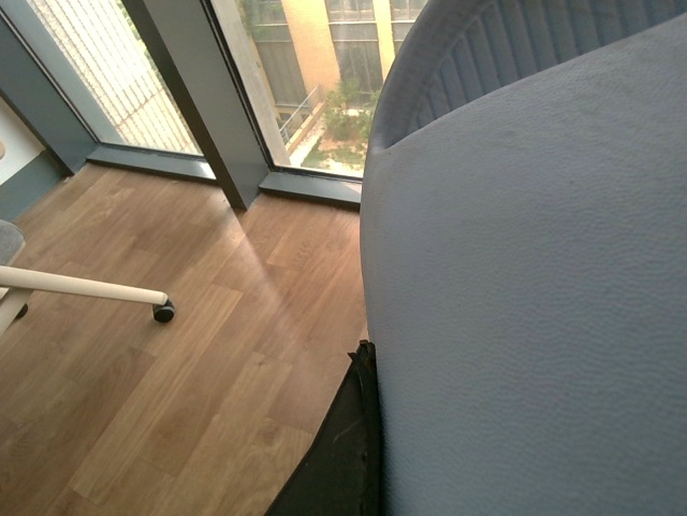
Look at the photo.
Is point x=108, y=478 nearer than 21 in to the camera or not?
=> No.
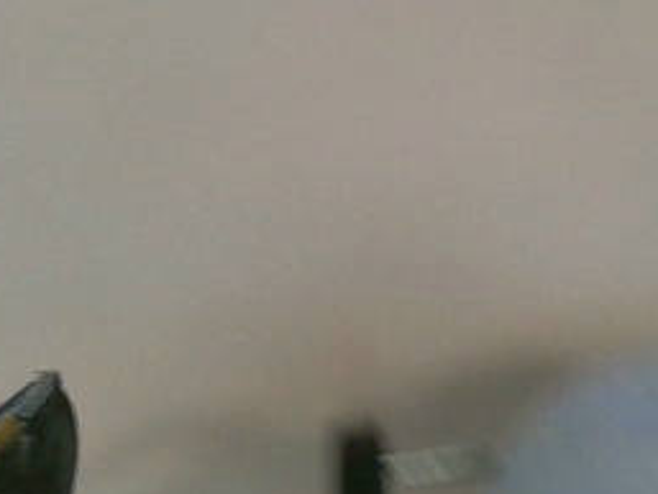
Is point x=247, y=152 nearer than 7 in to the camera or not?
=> No.
